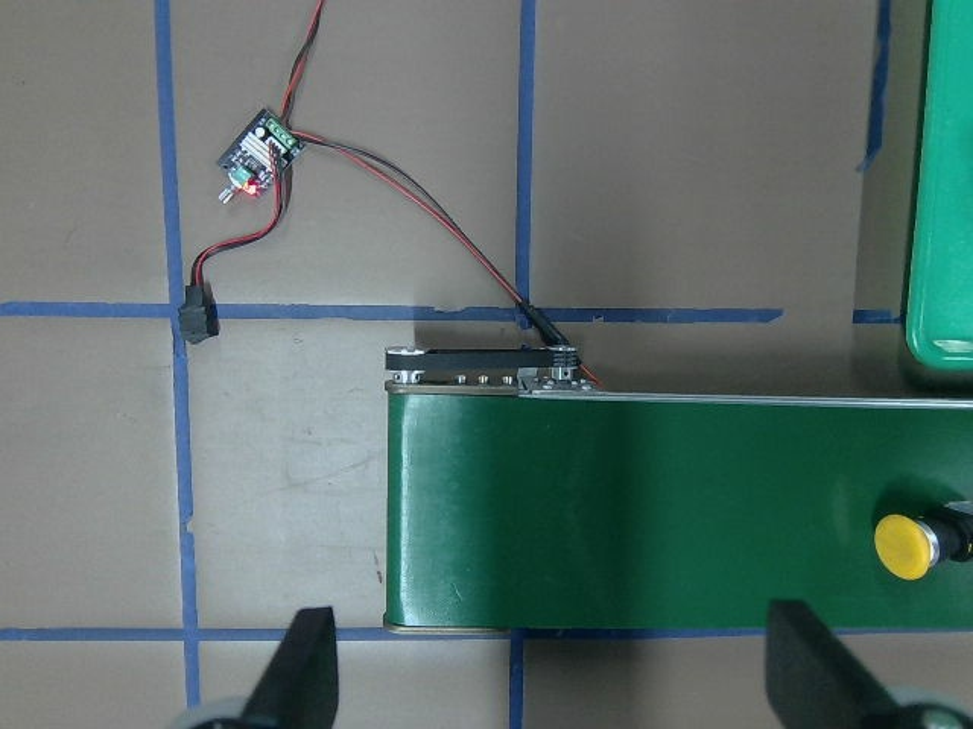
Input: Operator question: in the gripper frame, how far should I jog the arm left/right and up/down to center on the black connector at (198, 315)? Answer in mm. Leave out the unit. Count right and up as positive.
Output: [-210, 57]
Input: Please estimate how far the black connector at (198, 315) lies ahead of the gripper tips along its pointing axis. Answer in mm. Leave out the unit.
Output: 318
